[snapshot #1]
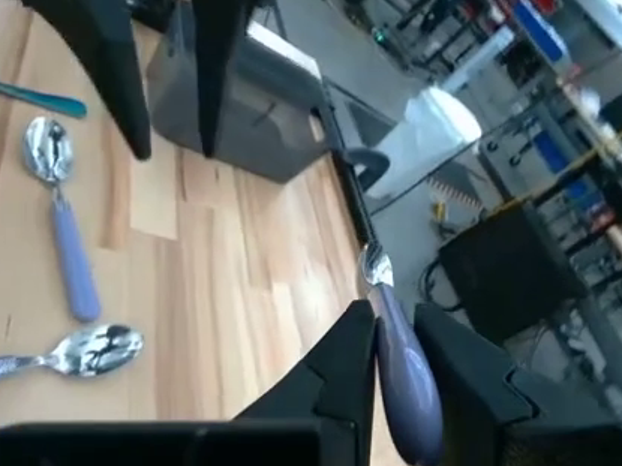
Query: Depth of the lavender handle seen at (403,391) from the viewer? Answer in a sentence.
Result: Looking through the camera, the lavender handle seen at (403,391) is about 77 mm away.
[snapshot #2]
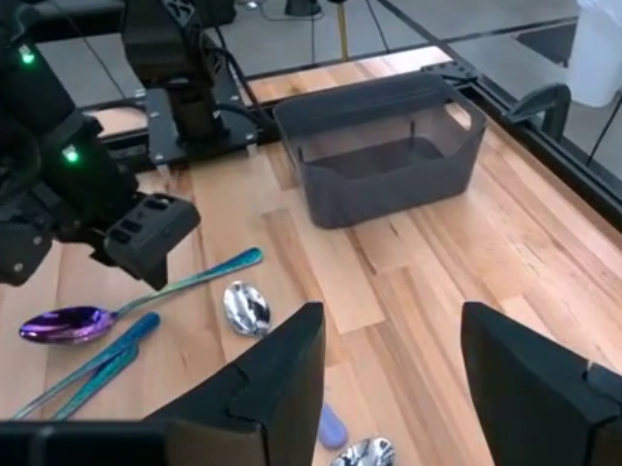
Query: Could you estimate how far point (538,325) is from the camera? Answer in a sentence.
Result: Relative to the camera, point (538,325) sits at a depth of 382 mm.
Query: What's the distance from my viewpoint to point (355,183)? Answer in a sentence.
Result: Along the camera's viewing axis, point (355,183) is 458 mm out.
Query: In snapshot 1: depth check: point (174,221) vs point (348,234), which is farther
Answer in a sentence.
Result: Between point (348,234) and point (174,221), the one that lies farther from the camera is point (348,234).
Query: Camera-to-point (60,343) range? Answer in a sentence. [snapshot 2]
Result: The distance between the lens and point (60,343) is 418 mm.
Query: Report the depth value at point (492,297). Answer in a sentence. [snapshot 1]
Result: The estimated depth of point (492,297) from the camera is 2417 mm.
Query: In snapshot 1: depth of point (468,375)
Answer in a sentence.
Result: The camera sees point (468,375) at a depth of 71 mm.
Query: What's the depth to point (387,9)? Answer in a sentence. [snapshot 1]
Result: The estimated depth of point (387,9) from the camera is 4960 mm.
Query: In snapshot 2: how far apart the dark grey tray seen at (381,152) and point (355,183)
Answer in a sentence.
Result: As the crow flies, the dark grey tray seen at (381,152) to point (355,183) is 144 mm.
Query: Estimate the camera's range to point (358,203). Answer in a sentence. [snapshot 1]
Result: Point (358,203) sits 661 mm from the camera.
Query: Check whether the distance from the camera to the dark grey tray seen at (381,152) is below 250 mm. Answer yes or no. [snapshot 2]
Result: no
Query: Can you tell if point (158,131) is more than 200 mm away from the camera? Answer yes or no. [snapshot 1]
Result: yes
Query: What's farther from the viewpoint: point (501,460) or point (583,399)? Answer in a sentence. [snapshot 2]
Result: Comparing point (501,460) with point (583,399), the object at greater depth is point (501,460).
